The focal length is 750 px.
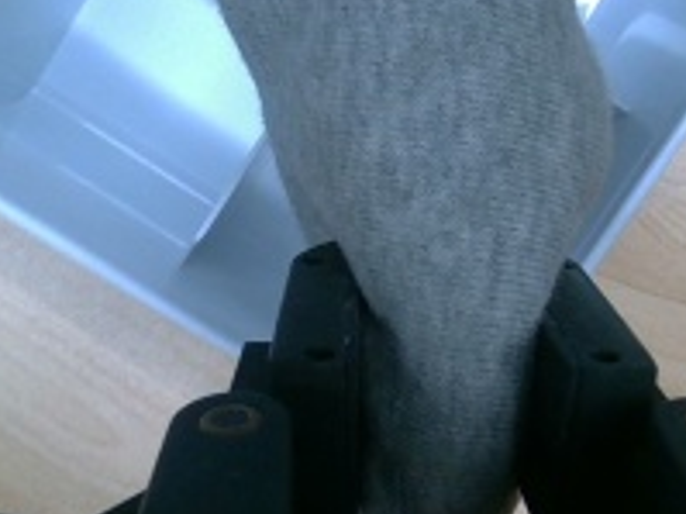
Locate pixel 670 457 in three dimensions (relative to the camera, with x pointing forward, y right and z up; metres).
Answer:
(0.067, 0.030, -0.018)

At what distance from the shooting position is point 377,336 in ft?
0.289

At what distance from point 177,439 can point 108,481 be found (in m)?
0.163

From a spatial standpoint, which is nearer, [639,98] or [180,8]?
[639,98]

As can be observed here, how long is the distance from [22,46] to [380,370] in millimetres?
135

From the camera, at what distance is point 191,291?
14.2 cm

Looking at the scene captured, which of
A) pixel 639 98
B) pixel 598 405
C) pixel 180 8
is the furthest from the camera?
pixel 180 8

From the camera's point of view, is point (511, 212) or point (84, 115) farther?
point (84, 115)

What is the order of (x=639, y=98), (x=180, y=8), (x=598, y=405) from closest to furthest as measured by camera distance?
(x=598, y=405) → (x=639, y=98) → (x=180, y=8)

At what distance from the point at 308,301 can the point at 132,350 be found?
135mm

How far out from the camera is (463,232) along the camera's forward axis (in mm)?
81

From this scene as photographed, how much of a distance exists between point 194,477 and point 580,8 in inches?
7.20

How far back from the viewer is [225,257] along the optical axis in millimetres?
185

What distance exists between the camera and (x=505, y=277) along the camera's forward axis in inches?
3.21

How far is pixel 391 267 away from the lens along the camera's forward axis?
84mm

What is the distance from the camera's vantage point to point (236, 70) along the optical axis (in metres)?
0.201

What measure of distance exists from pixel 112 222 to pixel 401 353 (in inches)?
3.45

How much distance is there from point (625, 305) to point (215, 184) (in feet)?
0.399

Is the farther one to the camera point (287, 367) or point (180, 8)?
point (180, 8)

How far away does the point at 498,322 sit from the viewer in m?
0.082

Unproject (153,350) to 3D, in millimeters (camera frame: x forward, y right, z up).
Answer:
(210, -53, -26)

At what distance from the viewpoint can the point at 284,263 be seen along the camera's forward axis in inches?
7.95

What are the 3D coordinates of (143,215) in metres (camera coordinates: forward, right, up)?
(0.173, -0.045, 0.009)
